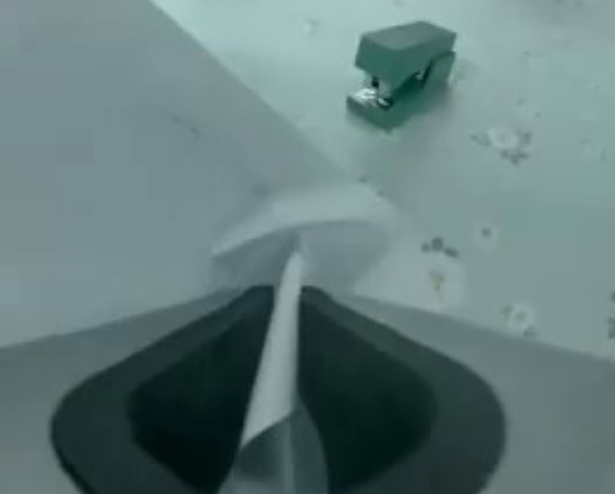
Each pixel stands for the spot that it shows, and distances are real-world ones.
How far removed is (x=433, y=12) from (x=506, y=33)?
57 millimetres

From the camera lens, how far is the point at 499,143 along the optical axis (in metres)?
0.15

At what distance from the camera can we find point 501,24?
0.667 feet

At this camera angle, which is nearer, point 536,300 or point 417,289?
point 536,300

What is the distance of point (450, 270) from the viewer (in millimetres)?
128

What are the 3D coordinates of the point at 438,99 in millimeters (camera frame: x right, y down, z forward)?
(72, -75, 170)

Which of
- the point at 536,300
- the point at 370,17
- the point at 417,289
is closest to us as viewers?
the point at 536,300

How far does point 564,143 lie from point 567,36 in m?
0.12

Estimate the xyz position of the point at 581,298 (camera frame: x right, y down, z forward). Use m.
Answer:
(0.100, 0.026, 0.119)

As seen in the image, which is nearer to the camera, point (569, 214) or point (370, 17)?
point (569, 214)

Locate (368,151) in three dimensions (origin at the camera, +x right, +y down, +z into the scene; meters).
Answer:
(0.028, -0.043, 0.156)

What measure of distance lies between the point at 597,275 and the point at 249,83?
194 millimetres

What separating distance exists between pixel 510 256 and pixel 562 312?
2.8 cm

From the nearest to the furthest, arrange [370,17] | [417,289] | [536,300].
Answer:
1. [536,300]
2. [417,289]
3. [370,17]

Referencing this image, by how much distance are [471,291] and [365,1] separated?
0.757 ft

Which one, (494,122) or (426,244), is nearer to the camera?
(426,244)

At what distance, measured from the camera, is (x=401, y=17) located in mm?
212

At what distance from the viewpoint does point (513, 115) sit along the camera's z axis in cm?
16.1

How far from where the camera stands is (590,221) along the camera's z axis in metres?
0.13

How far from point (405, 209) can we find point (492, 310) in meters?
0.05

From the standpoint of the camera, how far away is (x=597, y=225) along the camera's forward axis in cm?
13.1

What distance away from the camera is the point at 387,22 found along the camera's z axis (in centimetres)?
21.1

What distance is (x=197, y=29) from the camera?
0.725 ft
